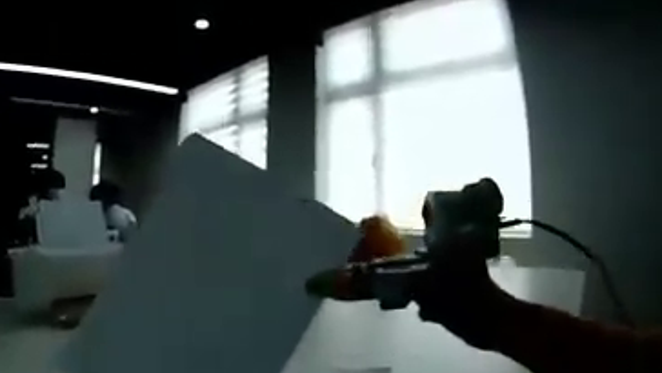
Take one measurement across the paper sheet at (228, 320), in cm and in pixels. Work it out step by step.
Physical size ≈ 17.6 cm
Edge pixels: (122, 261), (290, 355)
Apparent size = sqrt((290 - 122)^2 + (355 - 261)^2) = 193 px
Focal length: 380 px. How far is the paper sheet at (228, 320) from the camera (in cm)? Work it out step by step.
Distance = focal length * physical size / apparent size = 380 * 17.6 / 193 = 34.7 cm
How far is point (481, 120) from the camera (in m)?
2.198
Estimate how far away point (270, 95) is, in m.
3.697
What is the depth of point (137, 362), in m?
0.306
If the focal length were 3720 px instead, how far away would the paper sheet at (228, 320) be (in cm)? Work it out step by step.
Distance = focal length * physical size / apparent size = 3720 * 17.6 / 193 = 339.2 cm
